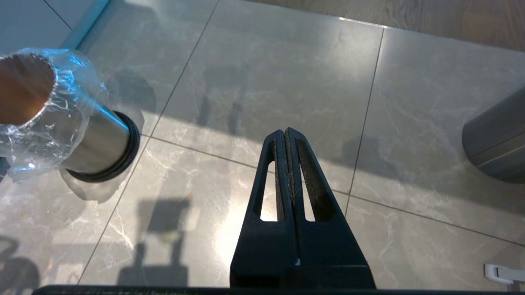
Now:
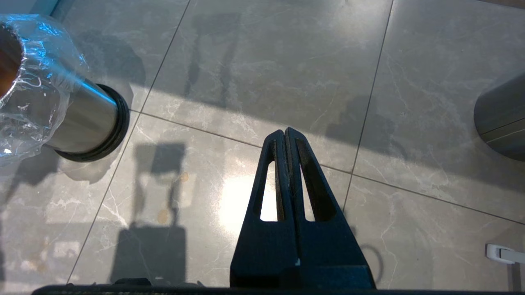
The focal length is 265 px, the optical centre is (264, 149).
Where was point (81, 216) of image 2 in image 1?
[87, 236]
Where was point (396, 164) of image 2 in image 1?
[392, 185]
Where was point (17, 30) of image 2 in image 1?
[52, 61]
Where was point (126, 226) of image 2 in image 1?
[130, 245]
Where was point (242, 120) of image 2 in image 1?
[245, 144]
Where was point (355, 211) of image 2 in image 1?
[354, 231]
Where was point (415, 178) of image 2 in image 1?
[410, 199]
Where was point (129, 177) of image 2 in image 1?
[136, 197]
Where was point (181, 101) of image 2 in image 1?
[189, 126]
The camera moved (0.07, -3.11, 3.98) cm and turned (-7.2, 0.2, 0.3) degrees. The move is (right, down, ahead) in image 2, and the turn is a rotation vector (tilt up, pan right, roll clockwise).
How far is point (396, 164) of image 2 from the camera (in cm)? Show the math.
Same point in image 1: (392, 185)
Lens distortion: small
Corrected for the turn = (392, 185) rotated by (7.2, -0.2, -0.3) degrees = (390, 151)
Disparity in y = 151 - 164 = -13 px
Pixels from centre = 151 - 149 = 2 px
Depth = (focal length × move down - pixels from centre × move ahead) / disparity = (265 × (-3.11) - 2 × 3.98) / (-13) = (-824.15 - 7.96) / (-13) = -832.11 / (-13) = 64.0 cm
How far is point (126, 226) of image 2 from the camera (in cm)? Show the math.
Same point in image 1: (130, 245)
Lens distortion: small
Corrected for the turn = (130, 245) rotated by (7.2, -0.2, -0.3) degrees = (134, 210)
Disparity in y = 210 - 226 = -16 px
Pixels from centre = 210 - 149 = 61 px
Depth = (focal length × move down - pixels from centre × move ahead) / disparity = (265 × (-3.11) - 61 × 3.98) / (-16) = (-824.15 - 242.78) / (-16) = -1066.93 / (-16) = 66.7 cm
